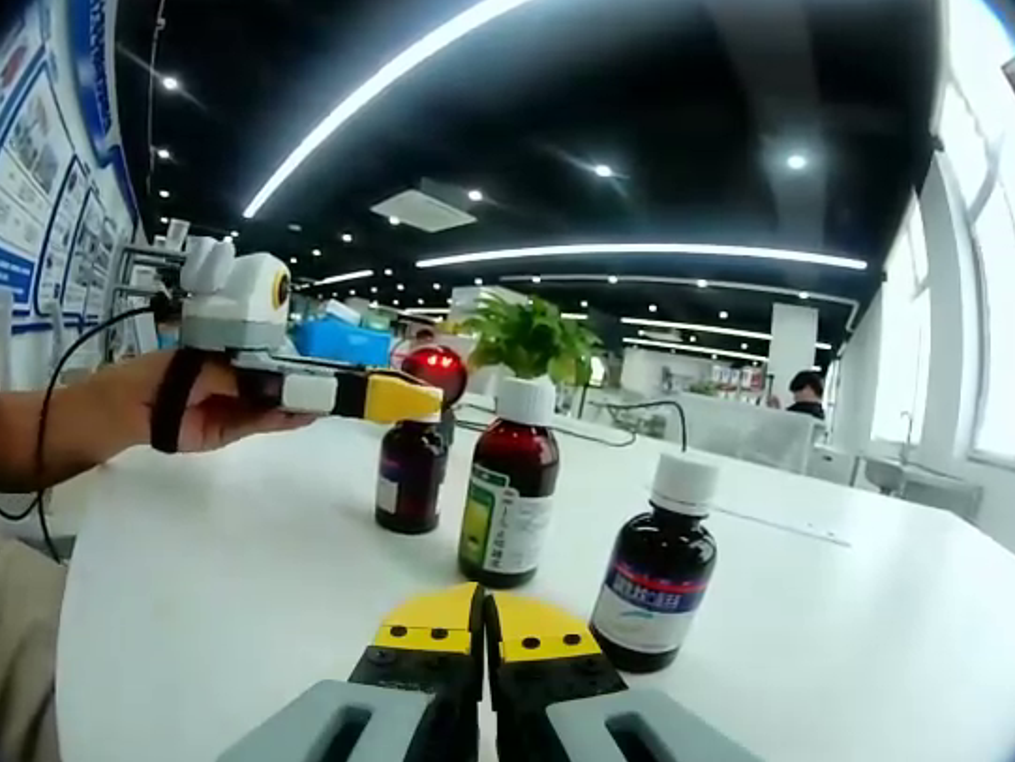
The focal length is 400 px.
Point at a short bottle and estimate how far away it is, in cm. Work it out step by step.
Position in the image: (411, 472)
Edges: (380, 469), (443, 477)
Size in the image = √((443 − 380)² + (477 − 469)²) = 64 px
True size ≈ 4.4 cm
Distance from the camera = focal length × true size / size in the image = 400 × 4.4 / 64 = 27.5 cm
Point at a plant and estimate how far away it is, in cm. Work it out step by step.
Position in the image: (528, 338)
Edges: (466, 323), (592, 353)
Size in the image = √((592 − 466)² + (353 − 323)²) = 130 px
True size ≈ 32.1 cm
Distance from the camera = focal length × true size / size in the image = 400 × 32.1 / 130 = 98.8 cm
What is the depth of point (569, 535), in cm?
30.3
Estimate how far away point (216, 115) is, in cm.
220.1
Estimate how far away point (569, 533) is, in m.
0.306
